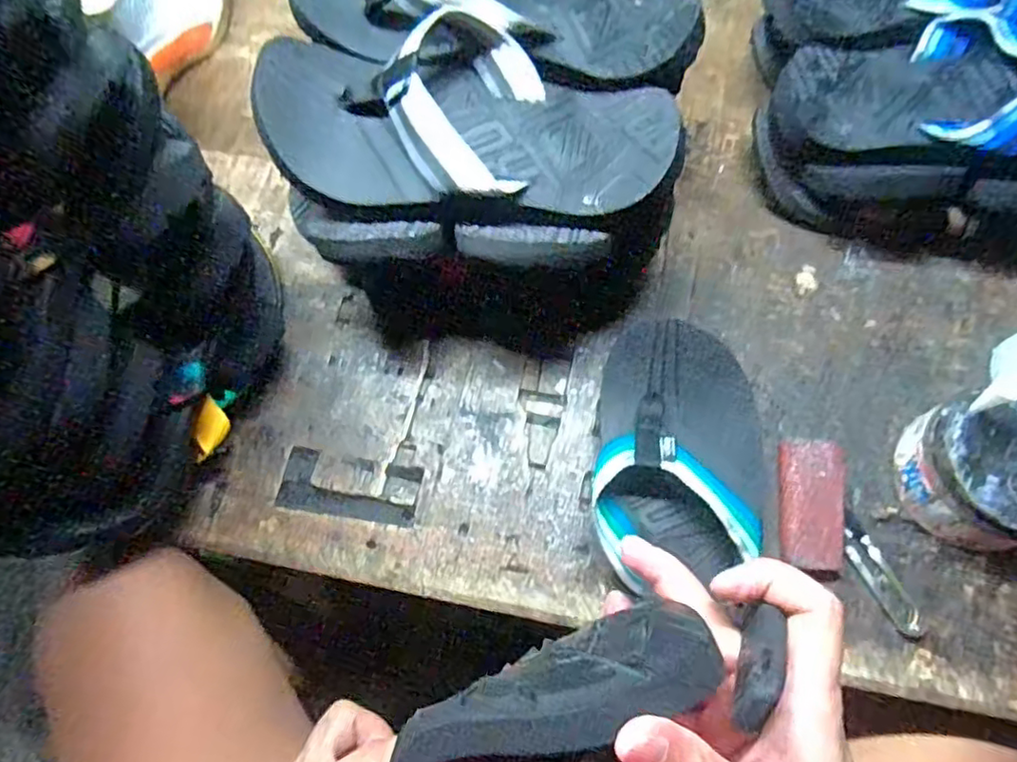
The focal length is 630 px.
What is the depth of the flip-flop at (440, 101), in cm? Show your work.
Endpoints: (252, 115), (680, 115)
Actual size ≈ 26.4 cm
Size in the image = 680 - 252 = 428 px
Distance from the camera = focal length · actual size / size in the image = 630 · 26.4 / 428 = 38.9 cm
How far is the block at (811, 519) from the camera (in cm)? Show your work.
Endpoints: (811, 440), (811, 576)
Actual size ≈ 9.4 cm
Size in the image = 576 - 440 = 136 px
Distance from the camera = focal length · actual size / size in the image = 630 · 9.4 / 136 = 43.5 cm
